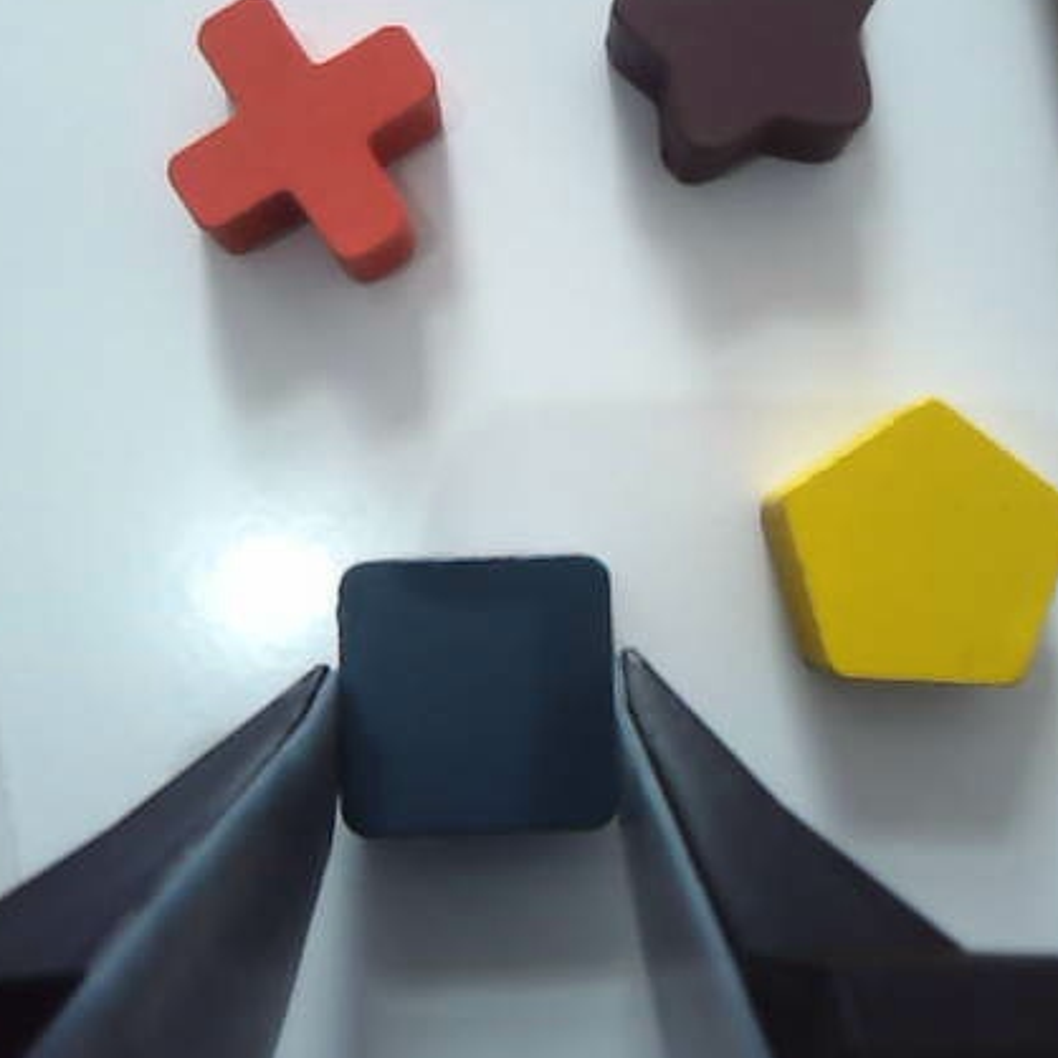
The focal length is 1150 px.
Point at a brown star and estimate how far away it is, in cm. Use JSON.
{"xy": [745, 34], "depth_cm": 13.9}
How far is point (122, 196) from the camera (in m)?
0.151
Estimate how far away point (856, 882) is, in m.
0.089
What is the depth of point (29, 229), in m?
0.151
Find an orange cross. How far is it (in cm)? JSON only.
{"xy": [307, 135], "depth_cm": 13.7}
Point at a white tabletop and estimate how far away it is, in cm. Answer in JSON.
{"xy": [555, 416], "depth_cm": 14.9}
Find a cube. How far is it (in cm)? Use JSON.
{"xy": [477, 692], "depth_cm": 13.2}
